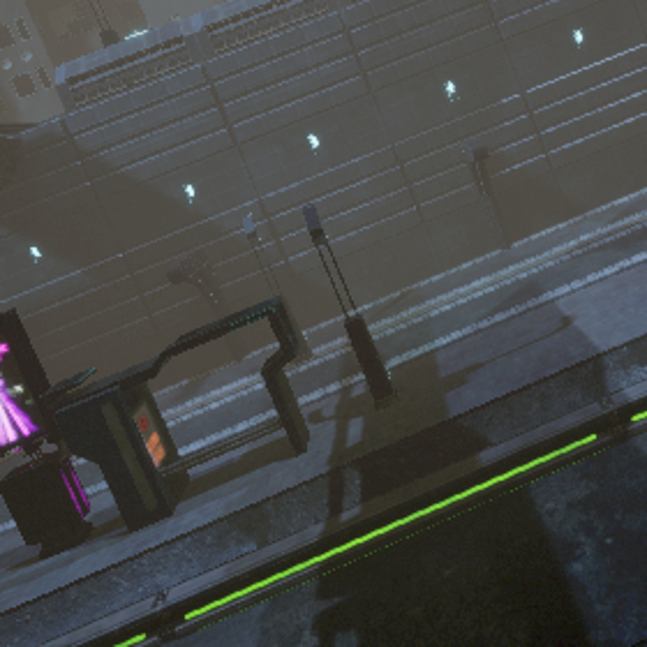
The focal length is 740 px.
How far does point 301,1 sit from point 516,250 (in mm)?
13771

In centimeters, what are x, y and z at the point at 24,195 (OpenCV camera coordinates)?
(-1181, -550, 3205)

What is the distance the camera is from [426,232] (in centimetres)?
3145

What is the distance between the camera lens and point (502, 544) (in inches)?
572

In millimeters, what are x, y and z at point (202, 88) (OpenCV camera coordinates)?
(-4909, -9730, 30408)

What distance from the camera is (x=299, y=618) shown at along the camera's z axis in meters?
15.7

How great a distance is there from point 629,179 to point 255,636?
924 inches

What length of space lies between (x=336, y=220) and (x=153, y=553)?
15990mm

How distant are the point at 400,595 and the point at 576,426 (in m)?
4.69

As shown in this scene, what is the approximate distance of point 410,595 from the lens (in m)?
14.6

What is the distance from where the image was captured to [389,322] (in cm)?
2817

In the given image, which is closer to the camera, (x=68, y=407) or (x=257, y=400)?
(x=68, y=407)

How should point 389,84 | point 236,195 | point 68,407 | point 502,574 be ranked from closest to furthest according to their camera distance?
1. point 502,574
2. point 68,407
3. point 389,84
4. point 236,195

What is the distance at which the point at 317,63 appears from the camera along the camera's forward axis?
97.5 ft

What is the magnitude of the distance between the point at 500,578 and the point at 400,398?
23.8 ft

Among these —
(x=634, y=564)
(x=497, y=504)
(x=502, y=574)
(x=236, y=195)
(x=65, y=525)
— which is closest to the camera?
(x=634, y=564)

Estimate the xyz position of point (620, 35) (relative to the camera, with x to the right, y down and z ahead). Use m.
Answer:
(12.71, -12.24, 28.53)

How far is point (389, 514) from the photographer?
16.3 metres

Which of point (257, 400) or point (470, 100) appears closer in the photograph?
point (257, 400)

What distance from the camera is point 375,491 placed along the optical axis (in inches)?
706

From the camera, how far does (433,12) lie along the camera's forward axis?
94.3ft

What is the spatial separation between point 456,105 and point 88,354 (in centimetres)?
1840

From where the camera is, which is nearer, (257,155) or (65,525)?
(65,525)
